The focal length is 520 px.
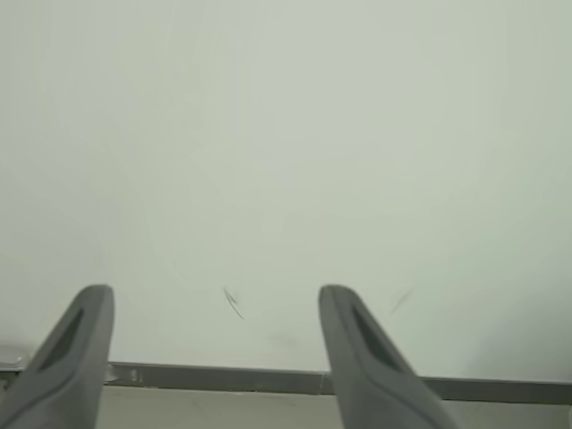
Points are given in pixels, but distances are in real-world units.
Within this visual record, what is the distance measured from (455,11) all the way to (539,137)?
21.5 centimetres

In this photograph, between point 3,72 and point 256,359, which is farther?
point 256,359

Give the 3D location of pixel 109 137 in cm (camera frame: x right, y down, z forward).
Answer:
(-24.9, -10.9, 72.0)

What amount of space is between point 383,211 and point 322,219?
0.090 m

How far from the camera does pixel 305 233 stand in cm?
79.4

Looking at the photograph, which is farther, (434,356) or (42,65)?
(434,356)

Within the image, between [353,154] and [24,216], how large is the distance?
0.498 m

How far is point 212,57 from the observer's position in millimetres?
697

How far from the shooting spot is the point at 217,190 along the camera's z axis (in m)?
0.761

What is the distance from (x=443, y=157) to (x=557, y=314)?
35.0 centimetres

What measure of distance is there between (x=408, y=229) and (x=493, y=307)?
0.209 m

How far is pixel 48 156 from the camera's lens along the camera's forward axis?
0.722 metres

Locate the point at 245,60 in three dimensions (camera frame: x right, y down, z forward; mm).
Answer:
(-54, -202, 700)

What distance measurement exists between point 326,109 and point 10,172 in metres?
0.462

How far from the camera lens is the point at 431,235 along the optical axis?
0.810 m

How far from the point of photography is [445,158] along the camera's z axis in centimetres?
76.7

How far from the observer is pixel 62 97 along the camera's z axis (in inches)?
27.44

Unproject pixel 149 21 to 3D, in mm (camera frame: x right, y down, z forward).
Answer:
(-176, -248, 675)

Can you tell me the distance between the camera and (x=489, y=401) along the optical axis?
3.086 ft

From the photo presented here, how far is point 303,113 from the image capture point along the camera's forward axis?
28.77 inches
